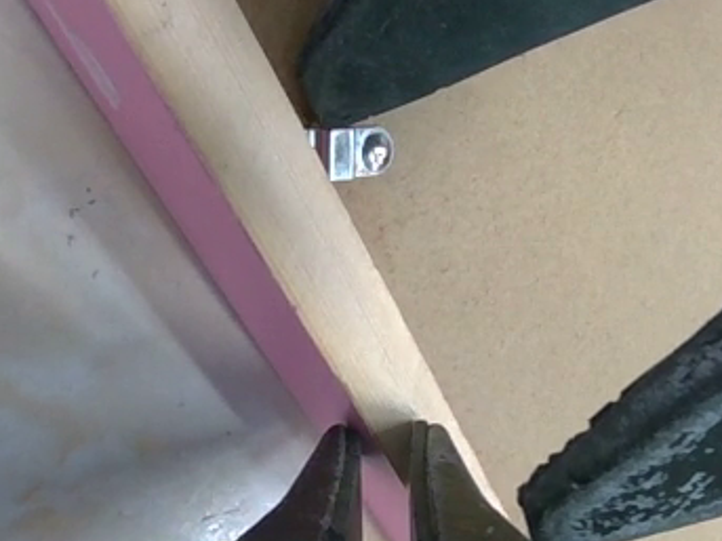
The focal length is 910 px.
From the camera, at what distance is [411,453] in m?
0.147

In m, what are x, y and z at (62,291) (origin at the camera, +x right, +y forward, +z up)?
(-0.041, 0.125, -0.003)

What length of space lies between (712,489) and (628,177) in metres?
0.125

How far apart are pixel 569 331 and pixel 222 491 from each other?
8.4cm

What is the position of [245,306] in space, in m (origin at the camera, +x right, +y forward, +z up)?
(-0.018, 0.139, -0.006)

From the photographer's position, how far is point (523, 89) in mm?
174

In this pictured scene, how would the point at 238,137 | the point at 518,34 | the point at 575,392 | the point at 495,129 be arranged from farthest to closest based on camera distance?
the point at 575,392
the point at 495,129
the point at 518,34
the point at 238,137

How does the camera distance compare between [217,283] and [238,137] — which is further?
[217,283]

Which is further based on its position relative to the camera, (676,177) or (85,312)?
(676,177)

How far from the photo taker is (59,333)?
0.126m

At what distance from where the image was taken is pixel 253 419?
5.92 inches

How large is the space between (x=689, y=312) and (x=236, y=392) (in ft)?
0.411

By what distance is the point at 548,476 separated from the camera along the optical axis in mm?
83

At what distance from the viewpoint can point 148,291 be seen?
0.439 feet

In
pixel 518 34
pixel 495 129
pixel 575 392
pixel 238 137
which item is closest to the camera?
pixel 238 137

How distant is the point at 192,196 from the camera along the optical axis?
4.88 inches

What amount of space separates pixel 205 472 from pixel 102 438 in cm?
2.0

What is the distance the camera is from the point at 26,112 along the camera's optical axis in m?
0.118

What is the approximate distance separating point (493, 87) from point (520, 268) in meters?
0.036

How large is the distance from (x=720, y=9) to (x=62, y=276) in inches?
6.37

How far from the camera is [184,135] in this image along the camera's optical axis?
113 mm

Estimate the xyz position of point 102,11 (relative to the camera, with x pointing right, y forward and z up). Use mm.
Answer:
(-29, 106, 29)

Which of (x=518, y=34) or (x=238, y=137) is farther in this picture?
(x=518, y=34)
